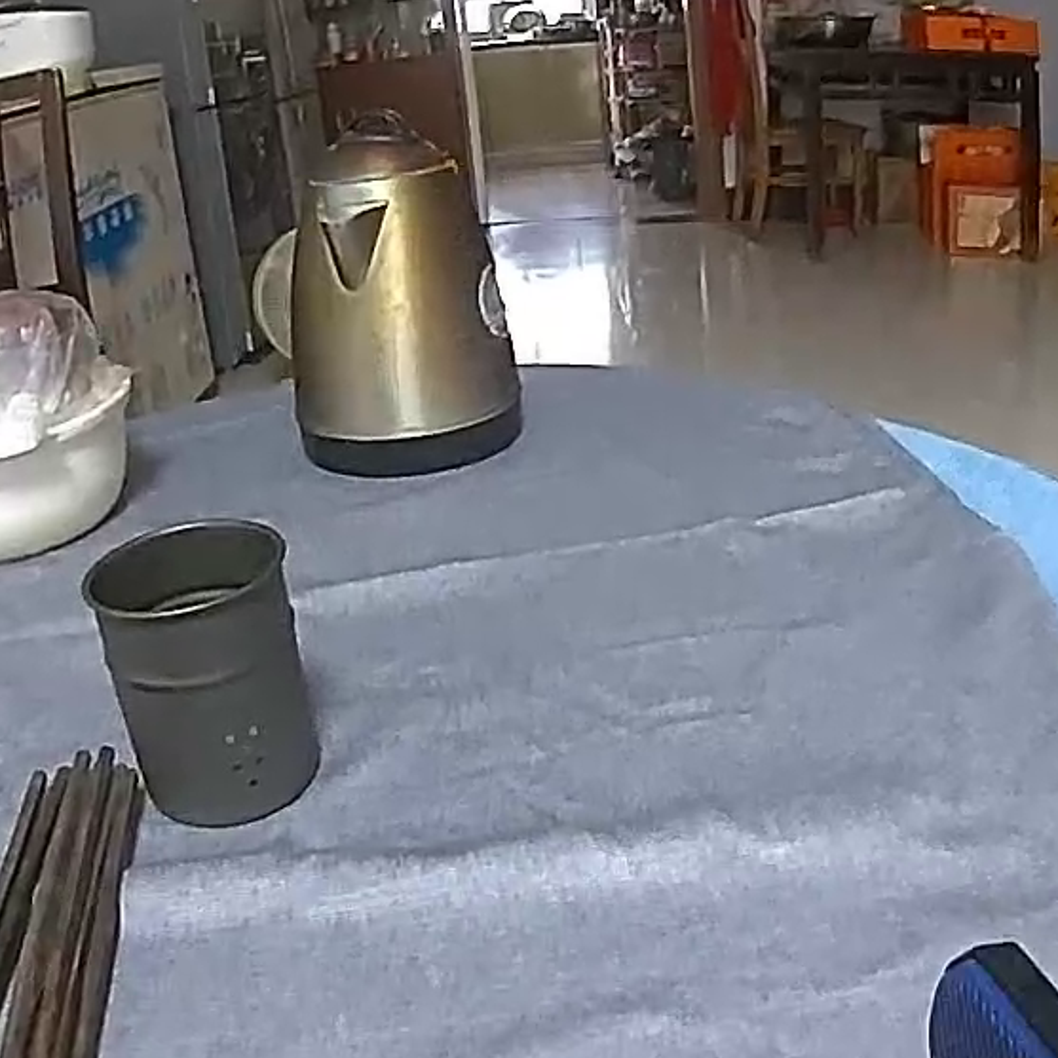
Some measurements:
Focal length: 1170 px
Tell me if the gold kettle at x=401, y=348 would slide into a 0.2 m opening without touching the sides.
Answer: Yes.
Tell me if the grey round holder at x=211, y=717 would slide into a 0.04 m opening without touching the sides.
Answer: No.
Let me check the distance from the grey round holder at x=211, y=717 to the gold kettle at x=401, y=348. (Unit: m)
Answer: 0.367 m.
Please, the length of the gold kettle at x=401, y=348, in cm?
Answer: 23.1 cm.
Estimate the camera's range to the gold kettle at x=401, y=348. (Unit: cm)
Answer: 73.4 cm.
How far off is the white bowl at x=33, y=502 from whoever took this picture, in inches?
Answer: 27.5 in.
